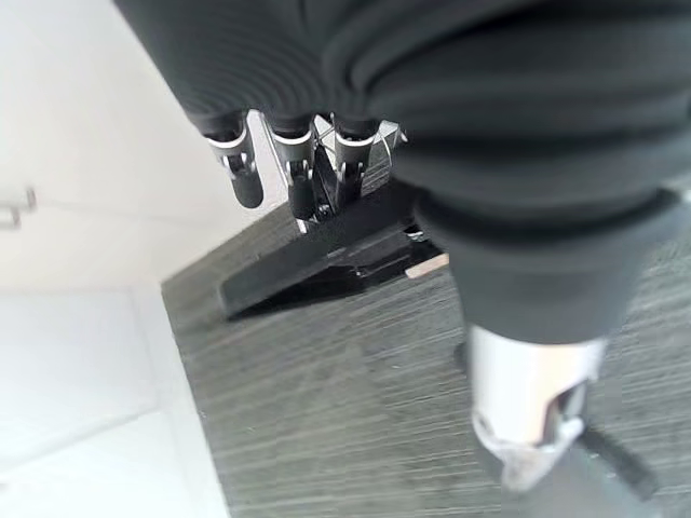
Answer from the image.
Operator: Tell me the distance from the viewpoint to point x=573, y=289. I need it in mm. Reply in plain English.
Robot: From the lens, point x=573, y=289 is about 82 mm away.
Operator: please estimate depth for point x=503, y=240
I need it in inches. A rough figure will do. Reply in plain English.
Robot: The camera is separated from point x=503, y=240 by 3 in.
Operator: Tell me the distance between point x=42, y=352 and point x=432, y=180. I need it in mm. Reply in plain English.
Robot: The vector from point x=42, y=352 to point x=432, y=180 has a length of 1045 mm.
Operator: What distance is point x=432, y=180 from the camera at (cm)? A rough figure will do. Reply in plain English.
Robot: The camera sees point x=432, y=180 at a depth of 6 cm.
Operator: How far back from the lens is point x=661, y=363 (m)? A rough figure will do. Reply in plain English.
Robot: Seen from the camera, point x=661, y=363 lies at a depth of 0.56 m.
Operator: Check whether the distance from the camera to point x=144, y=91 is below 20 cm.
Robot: no
